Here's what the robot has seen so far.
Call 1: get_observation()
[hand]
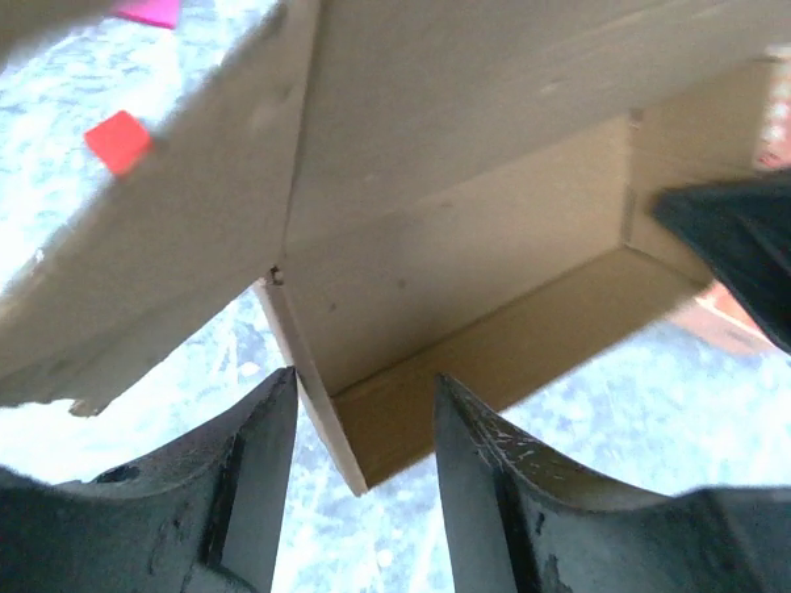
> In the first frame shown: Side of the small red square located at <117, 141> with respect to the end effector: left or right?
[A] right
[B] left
[B] left
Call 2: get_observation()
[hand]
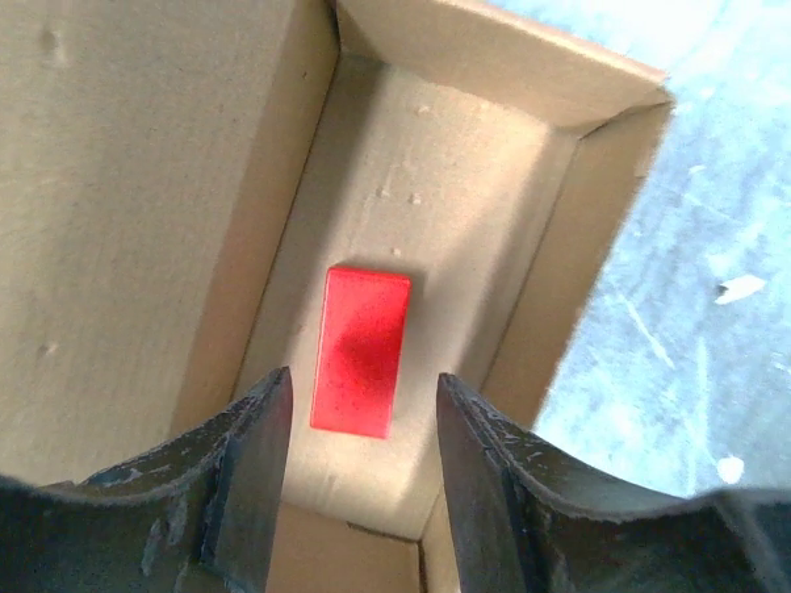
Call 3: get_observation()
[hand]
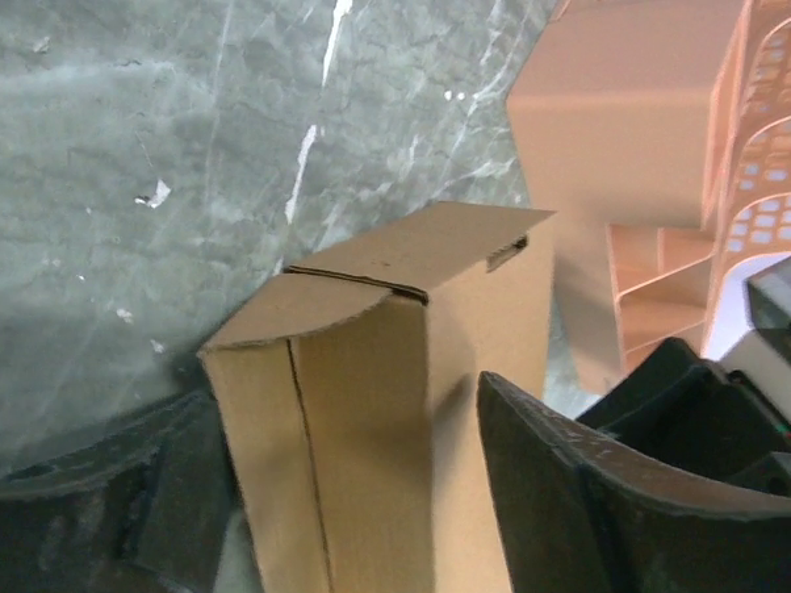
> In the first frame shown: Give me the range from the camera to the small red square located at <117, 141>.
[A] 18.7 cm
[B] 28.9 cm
[B] 28.9 cm
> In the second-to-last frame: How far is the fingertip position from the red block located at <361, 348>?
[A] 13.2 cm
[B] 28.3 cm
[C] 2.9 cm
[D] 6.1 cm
[C] 2.9 cm
